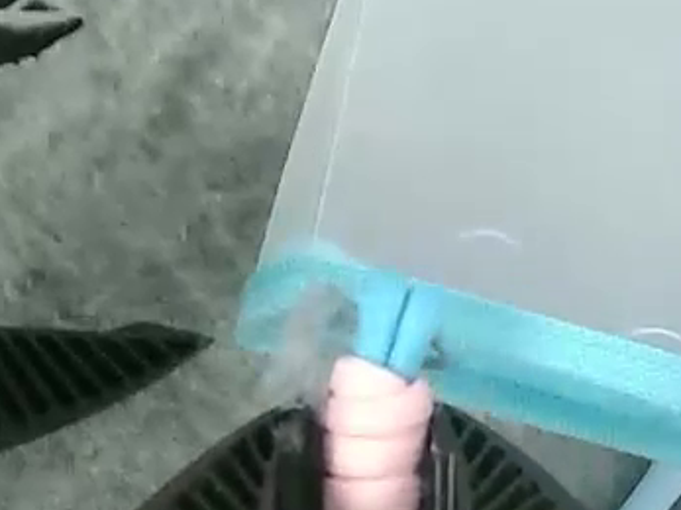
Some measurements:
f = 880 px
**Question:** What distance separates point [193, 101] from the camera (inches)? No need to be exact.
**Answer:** About 10 inches from the camera.

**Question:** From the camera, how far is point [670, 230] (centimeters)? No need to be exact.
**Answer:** It's 23 centimeters away.

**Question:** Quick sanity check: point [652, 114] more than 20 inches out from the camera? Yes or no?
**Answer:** No

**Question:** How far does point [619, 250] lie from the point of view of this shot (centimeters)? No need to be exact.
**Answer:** I'd say 23 centimeters.

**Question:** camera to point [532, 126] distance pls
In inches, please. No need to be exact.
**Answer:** I'd estimate 9 inches.

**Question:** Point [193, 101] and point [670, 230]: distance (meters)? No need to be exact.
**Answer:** Approximately 0.14 meters.

